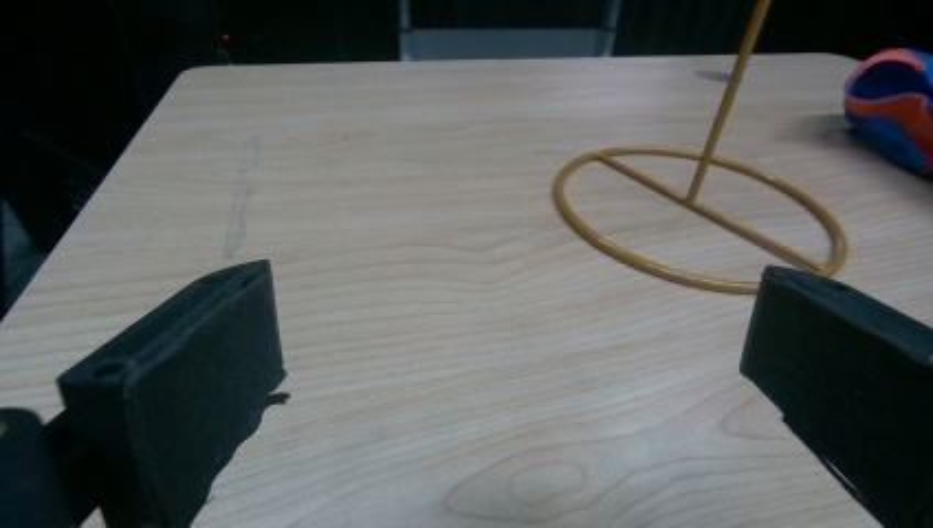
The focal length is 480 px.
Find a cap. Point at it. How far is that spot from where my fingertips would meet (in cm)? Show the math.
Where the fingertips would meet: pixel (507, 296), depth ≈ 11.4 cm
Cap: pixel (896, 100), depth ≈ 32.8 cm
Forward = object depth - fingertip depth = 32.8 - 11.4 = 21.4 cm
Right of the fingertips ≈ 28.8 cm
Down from the fingertips ≈ -12.1 cm
Straight-line distance = √(forward² + right² + down²) = √(21.4² + 28.8² + (-12.1)²) = 37.9 cm
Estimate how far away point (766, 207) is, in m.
0.288
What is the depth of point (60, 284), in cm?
20.8
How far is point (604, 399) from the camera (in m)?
0.170
